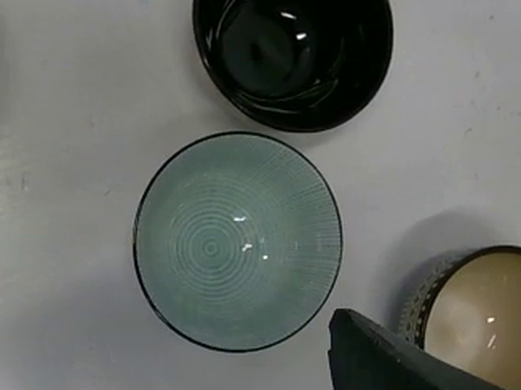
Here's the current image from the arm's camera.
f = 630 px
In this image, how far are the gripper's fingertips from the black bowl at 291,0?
27.6 cm

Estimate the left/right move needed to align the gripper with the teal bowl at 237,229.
right 4.0 cm

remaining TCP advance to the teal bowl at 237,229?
15.5 cm

